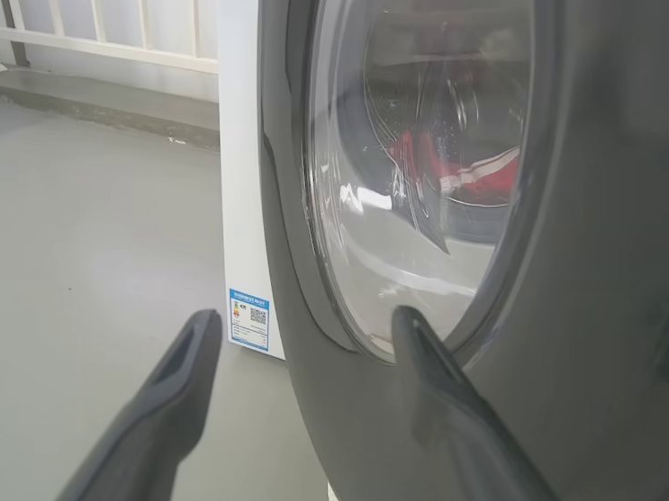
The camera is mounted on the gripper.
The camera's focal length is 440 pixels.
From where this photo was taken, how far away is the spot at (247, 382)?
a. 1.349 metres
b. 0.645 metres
b. 0.645 metres
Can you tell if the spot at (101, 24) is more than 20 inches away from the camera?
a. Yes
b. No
a. Yes
